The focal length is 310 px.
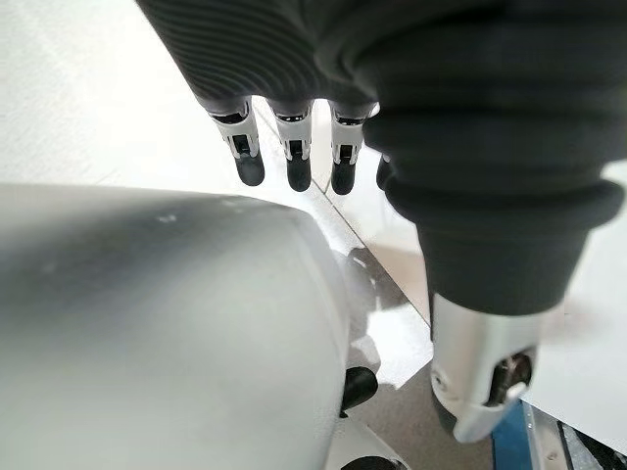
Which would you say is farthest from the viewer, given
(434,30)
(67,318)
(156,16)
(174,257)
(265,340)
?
(265,340)

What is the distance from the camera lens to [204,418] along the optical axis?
116 millimetres

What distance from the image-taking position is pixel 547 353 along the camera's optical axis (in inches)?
12.91

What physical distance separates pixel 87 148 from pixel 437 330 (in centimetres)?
71.9

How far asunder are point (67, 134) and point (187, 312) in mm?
668

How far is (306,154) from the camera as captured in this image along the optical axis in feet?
0.588

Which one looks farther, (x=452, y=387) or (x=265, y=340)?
(x=265, y=340)

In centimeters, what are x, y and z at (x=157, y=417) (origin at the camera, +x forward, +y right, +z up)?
(10.2, -5.4, -5.5)

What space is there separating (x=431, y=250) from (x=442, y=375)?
0.131ft

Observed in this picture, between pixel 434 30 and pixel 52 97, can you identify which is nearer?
pixel 434 30

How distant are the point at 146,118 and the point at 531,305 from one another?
2.296 ft

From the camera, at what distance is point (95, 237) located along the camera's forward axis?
12.0cm

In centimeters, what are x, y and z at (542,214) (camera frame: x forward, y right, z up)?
(5.3, 3.8, 0.7)

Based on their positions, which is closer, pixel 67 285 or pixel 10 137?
pixel 67 285

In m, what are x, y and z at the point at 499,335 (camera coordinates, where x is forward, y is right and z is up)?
(0.070, 0.041, -0.019)

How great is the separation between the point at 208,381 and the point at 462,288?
0.102 meters

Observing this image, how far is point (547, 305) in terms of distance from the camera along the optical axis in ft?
0.216

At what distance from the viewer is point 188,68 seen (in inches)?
3.33

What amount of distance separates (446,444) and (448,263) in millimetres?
729

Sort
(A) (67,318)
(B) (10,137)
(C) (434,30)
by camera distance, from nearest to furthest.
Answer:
(C) (434,30) → (A) (67,318) → (B) (10,137)

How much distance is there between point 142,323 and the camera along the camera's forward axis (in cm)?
10.9

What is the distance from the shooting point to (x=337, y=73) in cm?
6.2

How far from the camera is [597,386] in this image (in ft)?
0.978
